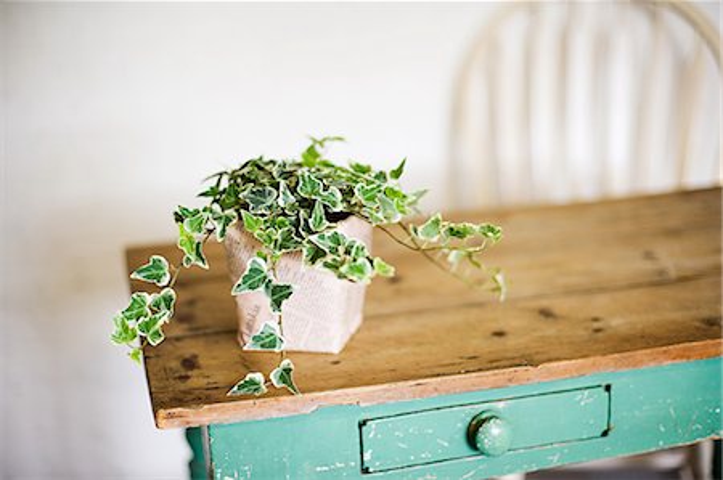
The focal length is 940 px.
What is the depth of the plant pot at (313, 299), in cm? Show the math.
Endpoints: (223, 243), (371, 243)
Actual size ≈ 17.2 cm
Size in the image = 371 − 223 = 148 px
Distance from the camera = focal length × actual size ÷ size in the image = 940 × 17.2 ÷ 148 = 109.2 cm
